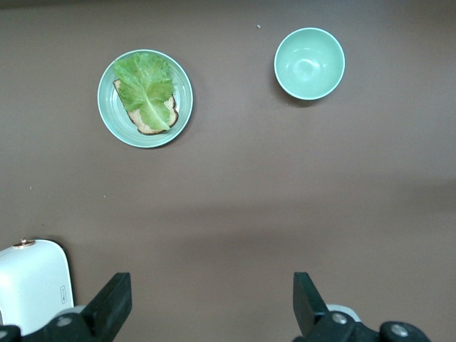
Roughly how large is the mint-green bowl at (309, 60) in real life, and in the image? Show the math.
Actual span ≈ 13.5 cm
Edge pixels: (309, 28), (309, 100)
Apparent span = 100 − 28 = 72 px
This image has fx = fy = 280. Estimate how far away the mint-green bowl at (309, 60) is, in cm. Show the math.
Depth = focal length × actual span ÷ apparent span = 280 × 13.5 ÷ 72 = 52.5 cm
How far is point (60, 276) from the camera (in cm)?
59.2
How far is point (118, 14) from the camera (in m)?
0.58
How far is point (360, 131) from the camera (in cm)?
58.5
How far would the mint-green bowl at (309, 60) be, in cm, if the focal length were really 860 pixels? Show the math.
Depth = focal length × actual span ÷ apparent span = 860 × 13.5 ÷ 72 = 161.2 cm
